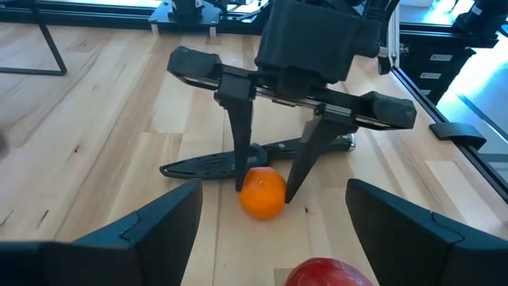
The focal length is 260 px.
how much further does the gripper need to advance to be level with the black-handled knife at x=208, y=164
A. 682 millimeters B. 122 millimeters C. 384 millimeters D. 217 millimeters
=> B
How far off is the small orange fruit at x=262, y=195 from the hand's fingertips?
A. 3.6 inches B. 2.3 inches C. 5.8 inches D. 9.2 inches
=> A
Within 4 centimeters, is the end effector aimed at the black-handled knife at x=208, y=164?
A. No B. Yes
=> A
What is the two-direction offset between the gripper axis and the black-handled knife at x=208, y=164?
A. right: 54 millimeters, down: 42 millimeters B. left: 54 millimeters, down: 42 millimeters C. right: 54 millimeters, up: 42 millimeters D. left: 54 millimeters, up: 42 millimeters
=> B
